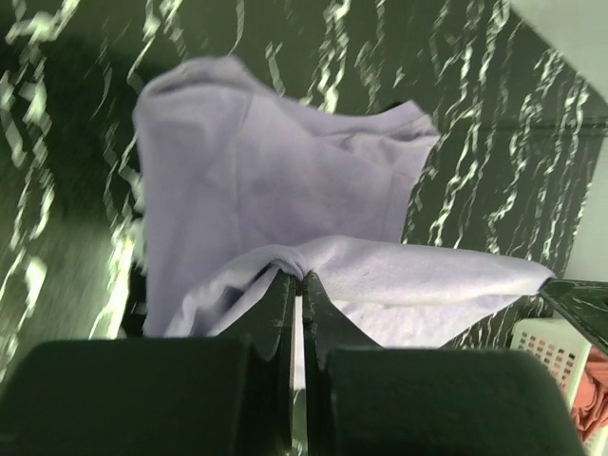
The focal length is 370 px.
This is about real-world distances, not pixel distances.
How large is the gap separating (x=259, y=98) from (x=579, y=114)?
0.546 metres

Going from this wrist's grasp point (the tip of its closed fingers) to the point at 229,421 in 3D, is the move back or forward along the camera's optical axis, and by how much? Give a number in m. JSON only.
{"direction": "back", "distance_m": 0.116}

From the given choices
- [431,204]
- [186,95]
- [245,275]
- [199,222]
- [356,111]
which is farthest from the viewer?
[431,204]

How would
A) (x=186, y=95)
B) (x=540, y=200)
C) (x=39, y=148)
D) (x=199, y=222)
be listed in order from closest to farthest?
1. (x=39, y=148)
2. (x=186, y=95)
3. (x=199, y=222)
4. (x=540, y=200)

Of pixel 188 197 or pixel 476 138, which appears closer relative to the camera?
pixel 188 197

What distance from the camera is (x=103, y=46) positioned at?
210 mm

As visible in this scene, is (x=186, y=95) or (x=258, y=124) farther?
(x=258, y=124)

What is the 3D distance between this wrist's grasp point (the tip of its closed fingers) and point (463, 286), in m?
0.126

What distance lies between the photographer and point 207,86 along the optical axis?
0.770ft

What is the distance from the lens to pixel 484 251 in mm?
480

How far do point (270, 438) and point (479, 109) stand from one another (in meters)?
0.441

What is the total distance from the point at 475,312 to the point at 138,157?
0.246 meters

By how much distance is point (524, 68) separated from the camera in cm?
44.9

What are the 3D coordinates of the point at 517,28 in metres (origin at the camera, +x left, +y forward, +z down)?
(-0.245, 0.424, -0.236)

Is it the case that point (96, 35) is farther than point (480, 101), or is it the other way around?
point (480, 101)

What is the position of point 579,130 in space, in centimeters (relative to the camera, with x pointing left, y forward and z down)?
(-42.2, 56.5, -15.6)

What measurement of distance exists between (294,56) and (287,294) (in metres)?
0.223

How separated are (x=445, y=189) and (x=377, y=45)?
17.4cm

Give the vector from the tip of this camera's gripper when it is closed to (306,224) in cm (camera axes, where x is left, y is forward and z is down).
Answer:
(-0.3, 15.3, -2.5)

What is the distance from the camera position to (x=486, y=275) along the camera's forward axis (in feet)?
0.779

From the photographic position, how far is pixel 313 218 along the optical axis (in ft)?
1.003

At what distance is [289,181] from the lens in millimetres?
286

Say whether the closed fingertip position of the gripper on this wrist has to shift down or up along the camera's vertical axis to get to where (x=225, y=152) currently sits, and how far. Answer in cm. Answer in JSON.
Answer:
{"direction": "up", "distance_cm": 7.3}

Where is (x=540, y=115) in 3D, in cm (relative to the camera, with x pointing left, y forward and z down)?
(-31.5, 49.2, -15.6)

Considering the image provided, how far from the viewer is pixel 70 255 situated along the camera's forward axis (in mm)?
222

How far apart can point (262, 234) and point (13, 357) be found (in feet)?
0.560

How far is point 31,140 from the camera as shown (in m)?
0.201
